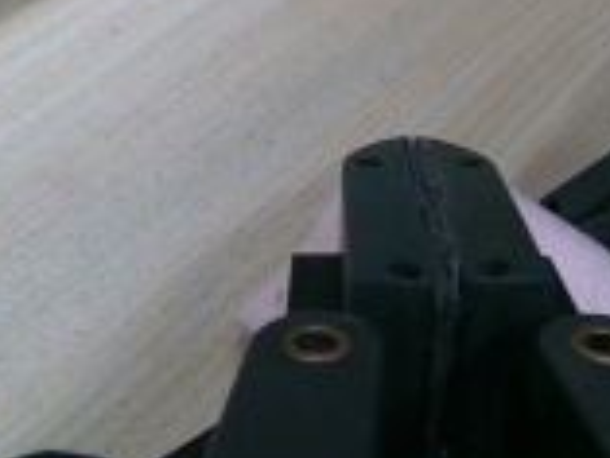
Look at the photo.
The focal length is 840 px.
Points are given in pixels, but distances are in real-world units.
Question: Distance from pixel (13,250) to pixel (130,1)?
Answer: 5.0 cm.

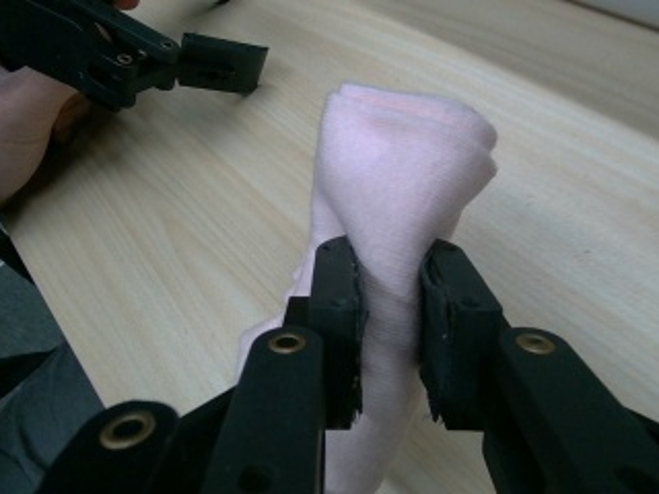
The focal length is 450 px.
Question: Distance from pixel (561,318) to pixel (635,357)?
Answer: 2.3 cm.

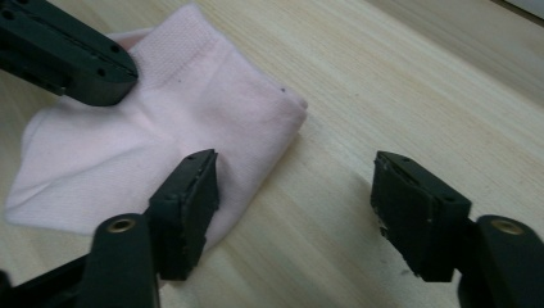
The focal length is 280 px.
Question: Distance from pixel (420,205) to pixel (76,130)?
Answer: 10.9 cm.

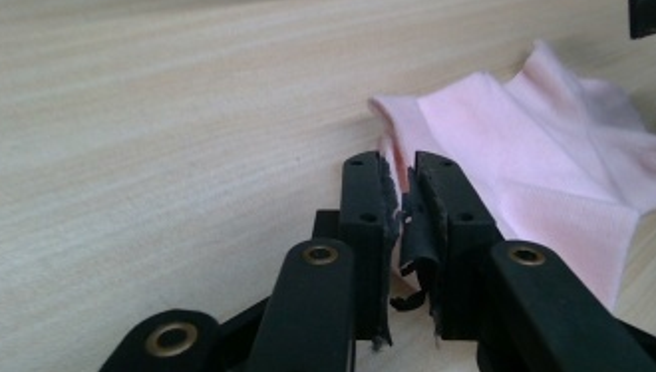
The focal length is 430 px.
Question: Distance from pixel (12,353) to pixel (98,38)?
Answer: 9.7 cm.

